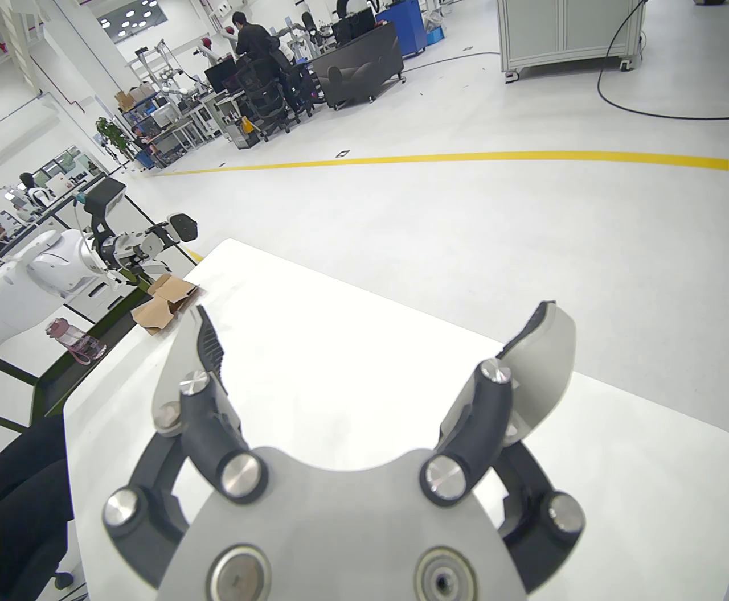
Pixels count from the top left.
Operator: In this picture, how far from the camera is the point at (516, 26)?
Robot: 205.1 centimetres.
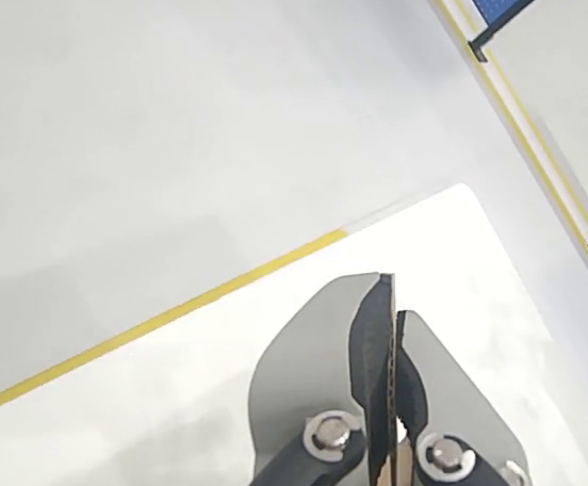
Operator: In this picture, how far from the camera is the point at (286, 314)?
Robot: 43.8 centimetres.
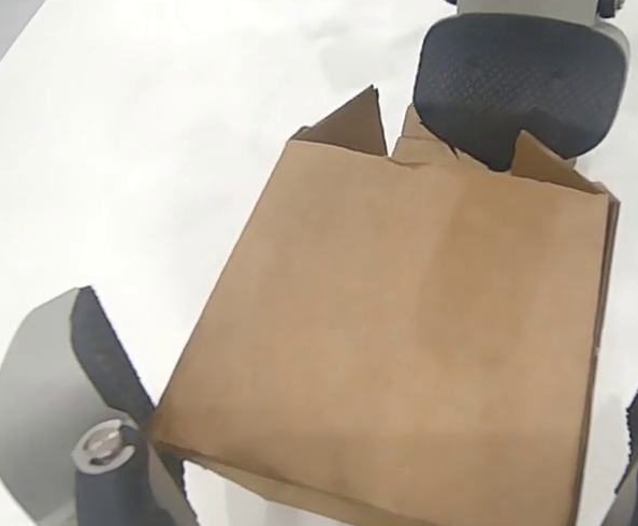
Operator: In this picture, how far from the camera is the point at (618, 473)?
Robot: 14.5 centimetres.
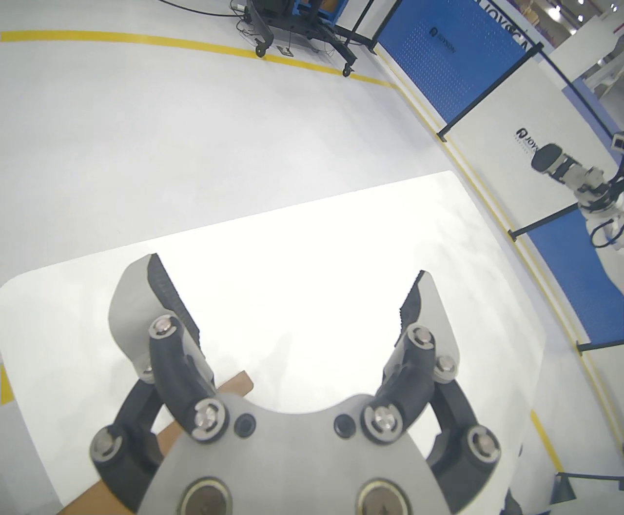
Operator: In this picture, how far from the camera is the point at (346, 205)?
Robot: 40.8 centimetres.
